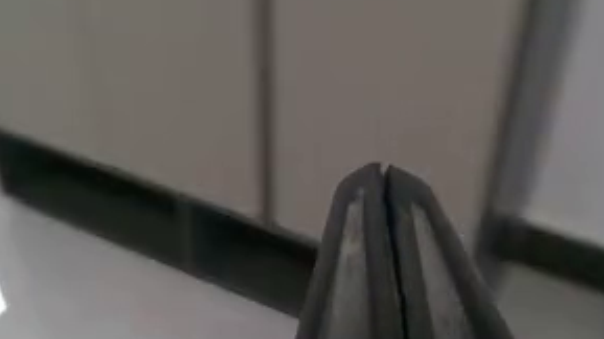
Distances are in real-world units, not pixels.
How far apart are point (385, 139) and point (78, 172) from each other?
20.65 inches

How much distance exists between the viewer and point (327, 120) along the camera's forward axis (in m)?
0.67

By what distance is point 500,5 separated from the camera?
529 millimetres

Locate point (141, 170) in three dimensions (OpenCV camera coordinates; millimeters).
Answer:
(-195, 3, 847)

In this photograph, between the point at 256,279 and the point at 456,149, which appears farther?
the point at 256,279

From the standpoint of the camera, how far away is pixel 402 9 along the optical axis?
0.57 meters

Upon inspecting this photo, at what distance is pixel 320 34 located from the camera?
2.028 ft

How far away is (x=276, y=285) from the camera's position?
838 millimetres

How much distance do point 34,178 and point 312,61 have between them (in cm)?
53.1

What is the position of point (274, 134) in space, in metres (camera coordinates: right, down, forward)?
(-0.027, -0.034, 0.709)

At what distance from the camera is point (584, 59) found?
0.78 metres

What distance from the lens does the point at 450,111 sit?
0.60 meters

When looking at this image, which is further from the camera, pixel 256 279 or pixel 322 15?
pixel 256 279

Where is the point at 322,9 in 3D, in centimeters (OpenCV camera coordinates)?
(1.9, -13.8, 60.5)

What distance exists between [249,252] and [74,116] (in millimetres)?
270

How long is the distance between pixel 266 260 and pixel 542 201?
37.5 cm

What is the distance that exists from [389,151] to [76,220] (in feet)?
1.56

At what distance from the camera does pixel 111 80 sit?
0.78 m

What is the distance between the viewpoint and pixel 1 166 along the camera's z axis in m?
0.99

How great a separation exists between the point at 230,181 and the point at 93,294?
23.8 centimetres
